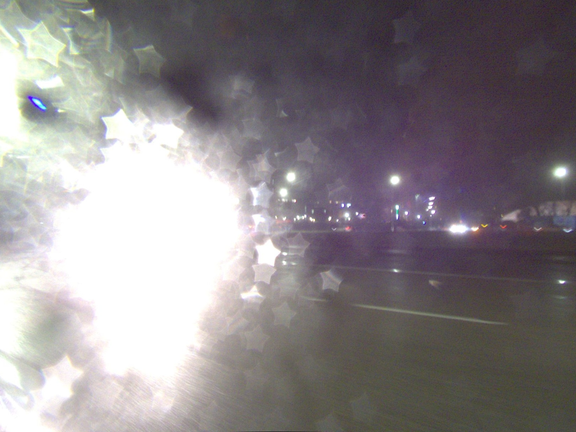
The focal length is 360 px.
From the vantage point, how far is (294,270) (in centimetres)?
1078

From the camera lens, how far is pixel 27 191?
31.8 metres

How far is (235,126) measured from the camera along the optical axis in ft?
8.02

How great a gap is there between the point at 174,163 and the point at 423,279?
20.8m

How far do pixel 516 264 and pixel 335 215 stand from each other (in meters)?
68.1

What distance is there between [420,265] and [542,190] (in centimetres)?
7941

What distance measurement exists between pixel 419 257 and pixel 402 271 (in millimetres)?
4051

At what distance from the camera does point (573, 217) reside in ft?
203

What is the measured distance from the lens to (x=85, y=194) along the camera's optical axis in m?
41.8

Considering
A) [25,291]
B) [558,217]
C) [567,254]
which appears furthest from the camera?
[558,217]

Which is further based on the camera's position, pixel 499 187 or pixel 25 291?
pixel 499 187

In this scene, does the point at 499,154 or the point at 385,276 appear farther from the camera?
the point at 499,154

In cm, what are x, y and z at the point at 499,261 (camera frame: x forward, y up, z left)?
(1214, -148, -704)

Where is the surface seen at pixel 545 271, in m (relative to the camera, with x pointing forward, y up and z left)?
(9.65, -1.44, -6.82)

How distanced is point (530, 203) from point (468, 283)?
84627 millimetres

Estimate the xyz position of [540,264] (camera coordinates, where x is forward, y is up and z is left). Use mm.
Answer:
(11258, -1447, -7777)

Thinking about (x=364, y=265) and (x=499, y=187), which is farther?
(x=499, y=187)

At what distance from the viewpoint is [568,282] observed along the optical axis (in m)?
8.20

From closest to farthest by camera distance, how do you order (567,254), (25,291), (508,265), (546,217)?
(25,291), (508,265), (567,254), (546,217)

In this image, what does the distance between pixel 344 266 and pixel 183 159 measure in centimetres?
1757

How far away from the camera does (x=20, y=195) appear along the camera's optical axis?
32.8 meters

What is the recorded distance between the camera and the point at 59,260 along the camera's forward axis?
51.7 feet

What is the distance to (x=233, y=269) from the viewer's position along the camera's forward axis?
11049mm
